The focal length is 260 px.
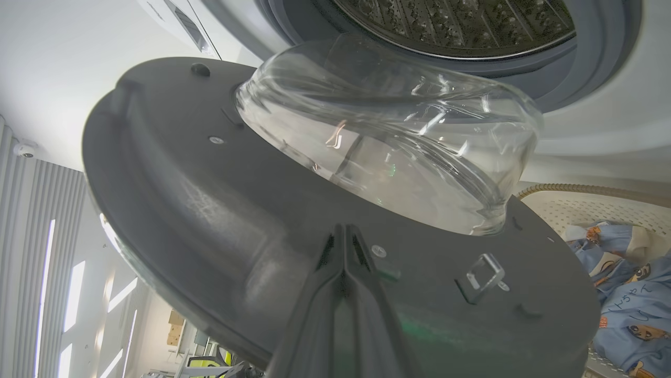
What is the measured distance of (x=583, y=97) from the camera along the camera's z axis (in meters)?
0.251

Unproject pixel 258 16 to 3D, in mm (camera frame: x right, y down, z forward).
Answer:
(-86, -213, 280)

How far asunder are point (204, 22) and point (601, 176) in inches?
22.79

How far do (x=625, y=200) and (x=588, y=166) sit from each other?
0.064 meters

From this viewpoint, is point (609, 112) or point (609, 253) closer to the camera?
point (609, 112)

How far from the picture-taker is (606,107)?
9.81 inches

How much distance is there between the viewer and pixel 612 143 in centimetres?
29.3

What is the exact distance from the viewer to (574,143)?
33.0 centimetres

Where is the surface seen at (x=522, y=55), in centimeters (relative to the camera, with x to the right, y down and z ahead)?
(22.2, -18.3, 29.8)

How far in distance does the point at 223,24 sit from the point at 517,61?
35.5cm

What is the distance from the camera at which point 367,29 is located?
0.362m

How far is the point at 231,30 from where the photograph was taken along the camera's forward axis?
1.024ft

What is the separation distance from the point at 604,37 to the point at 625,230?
311mm

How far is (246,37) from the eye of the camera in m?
0.325

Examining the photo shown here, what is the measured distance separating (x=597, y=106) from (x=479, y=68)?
0.467 ft

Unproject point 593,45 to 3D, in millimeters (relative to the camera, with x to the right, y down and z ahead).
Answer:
(196, -124, 184)

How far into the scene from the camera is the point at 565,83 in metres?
0.239

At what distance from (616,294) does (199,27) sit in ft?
2.116

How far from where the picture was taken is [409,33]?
37.3 cm
